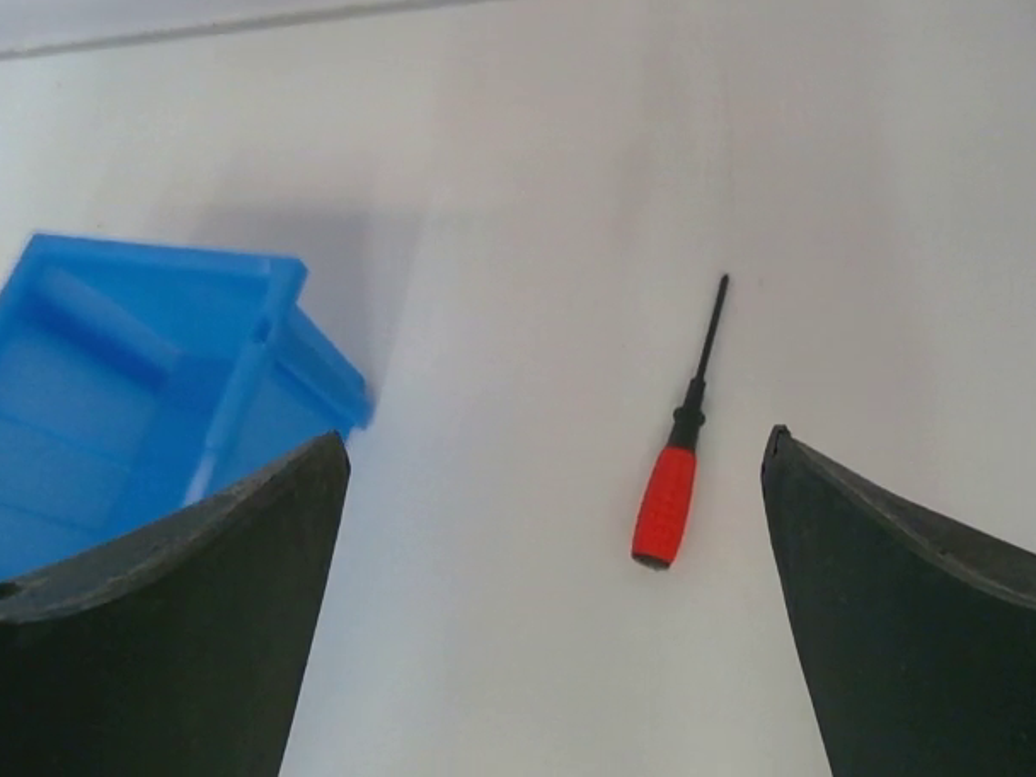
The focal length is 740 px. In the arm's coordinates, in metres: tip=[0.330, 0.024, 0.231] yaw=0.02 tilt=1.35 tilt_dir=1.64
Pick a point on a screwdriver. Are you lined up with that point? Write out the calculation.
Screwdriver: pixel (672, 479)
Going straight down, the gripper lands at: (641, 606)
Offset right in the picture ≈ 0.019 m
Offset up in the picture ≈ 0.054 m
Picture right, in the arm's axes = (cos(yaw), sin(yaw)) = (cos(0.02), sin(0.02)) = (1.000, 0.020)
Picture up, in the arm's axes = (-sin(yaw), cos(yaw)) = (-0.020, 1.000)
Move = offset right · picture right + offset up · picture up = 0.019 · (1.000, 0.020) + 0.054 · (-0.020, 1.000) = (0.018, 0.054) m
Goal = tip + move = (0.330, 0.024) + (0.018, 0.054) = (0.348, 0.078) m
Length of the move = √(0.018² + 0.054²) = 0.057 m
Lined up (within 0.02 m)? 0.057 ≥ 0.02, so no
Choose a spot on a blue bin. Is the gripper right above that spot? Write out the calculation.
Blue bin: pixel (149, 375)
Going straight down, the gripper lands at: (641, 606)
Offset right in the picture ≈ -0.280 m
Offset up in the picture ≈ 0.134 m
Picture right, in the arm's axes = (cos(yaw), sin(yaw)) = (cos(0.02), sin(0.02)) = (1.000, 0.020)
Picture up, in the arm's axes = (-sin(yaw), cos(yaw)) = (-0.020, 1.000)
Move = offset right · picture right + offset up · picture up = -0.280 · (1.000, 0.020) + 0.134 · (-0.020, 1.000) = (-0.283, 0.128) m
Goal = tip + move = (0.330, 0.024) + (-0.283, 0.128) = (0.047, 0.152) m
Length of the move = √((-0.283)² + 0.128²) = 0.311 m
Lined up (within 0.02 m)? 0.311 ≥ 0.02, so no
